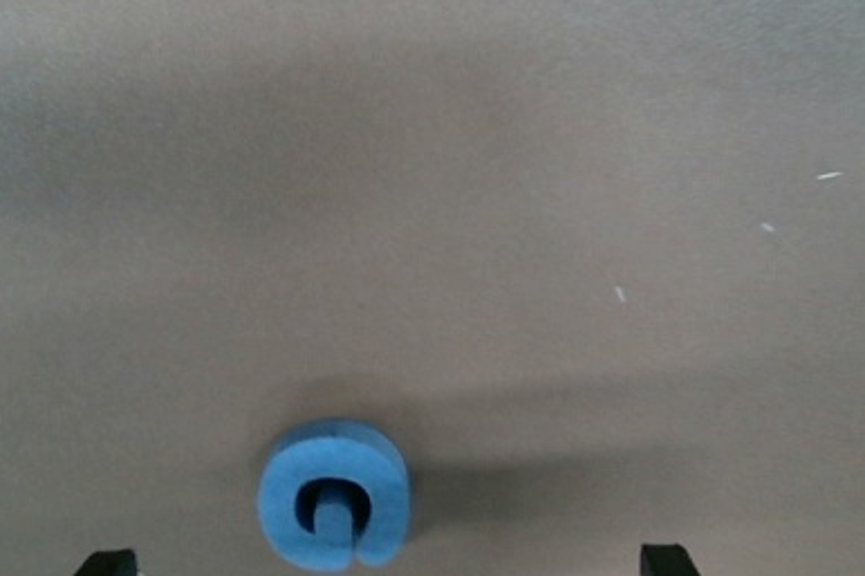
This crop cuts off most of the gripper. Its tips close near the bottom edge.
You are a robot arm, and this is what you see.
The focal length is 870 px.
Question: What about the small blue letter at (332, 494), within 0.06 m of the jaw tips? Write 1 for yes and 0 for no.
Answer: 1

